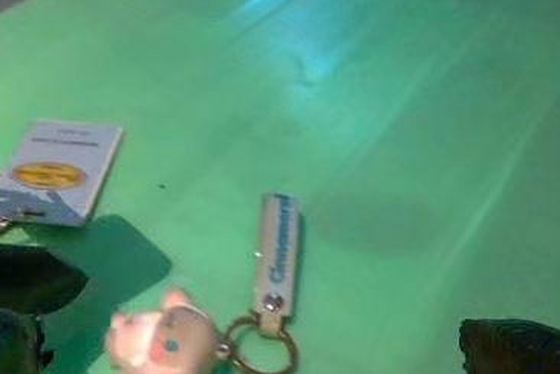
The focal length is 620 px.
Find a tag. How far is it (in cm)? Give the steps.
Location: (277, 247)
Edge pixels: (258, 264), (296, 267)
Span in the image = √((296 - 258)² + (267 - 264)²) = 38 px
True span ≈ 1.5 cm
Depth = focal length × true span / span in the image = 620 × 1.5 / 38 = 24.5 cm
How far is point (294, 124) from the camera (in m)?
0.316
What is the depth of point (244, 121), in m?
0.321
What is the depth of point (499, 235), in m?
0.257
